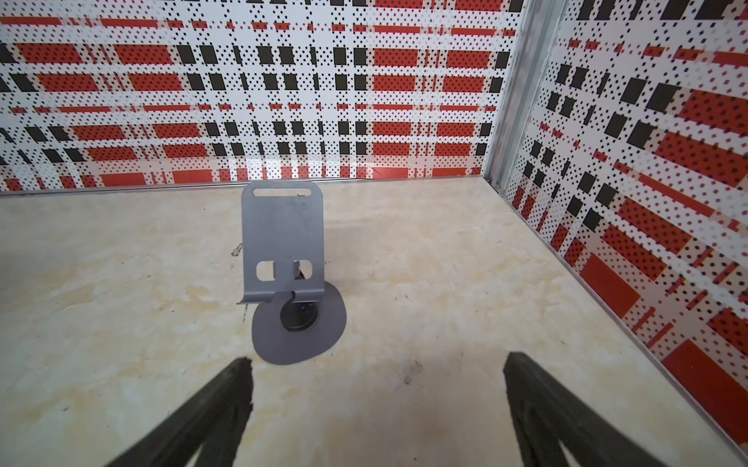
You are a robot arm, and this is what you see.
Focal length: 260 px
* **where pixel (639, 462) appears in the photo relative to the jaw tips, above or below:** Below.
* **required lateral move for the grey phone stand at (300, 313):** Left.
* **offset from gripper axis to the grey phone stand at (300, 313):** 7.2 centimeters left, 8.3 centimeters down.
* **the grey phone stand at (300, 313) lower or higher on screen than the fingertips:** Higher.
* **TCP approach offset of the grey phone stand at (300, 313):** 11.9 centimeters.
